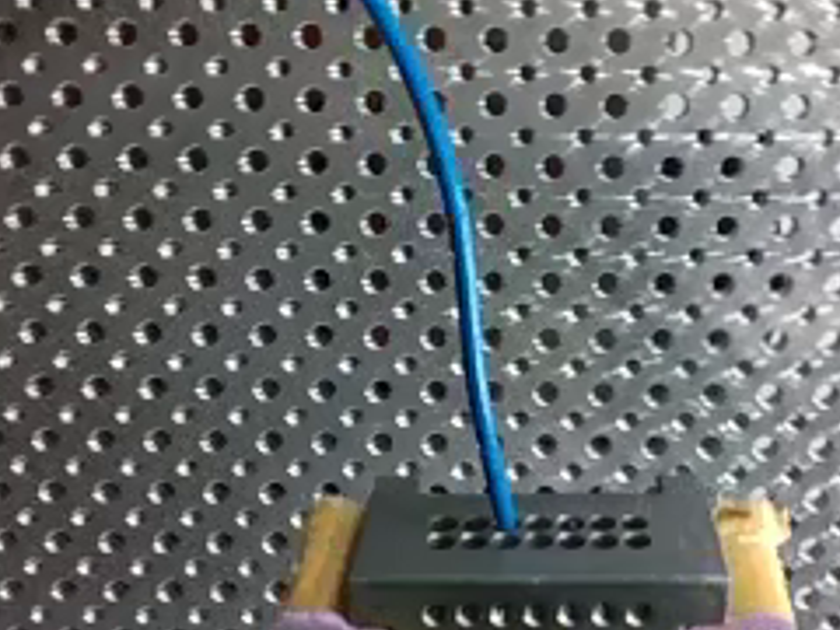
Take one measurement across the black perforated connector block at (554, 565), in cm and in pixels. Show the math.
Real size ≈ 3.8 cm
Opposite edges: (355, 565), (722, 565)
Apparent size = 722 − 355 = 367 px
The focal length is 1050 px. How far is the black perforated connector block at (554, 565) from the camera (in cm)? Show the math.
Depth = focal length × real size ÷ apparent size = 1050 × 3.8 ÷ 367 = 10.9 cm
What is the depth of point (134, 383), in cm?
35.9
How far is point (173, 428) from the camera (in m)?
0.363
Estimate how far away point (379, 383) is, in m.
0.368
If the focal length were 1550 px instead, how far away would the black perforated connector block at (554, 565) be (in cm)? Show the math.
Depth = focal length × real size ÷ apparent size = 1550 × 3.8 ÷ 367 = 16.0 cm
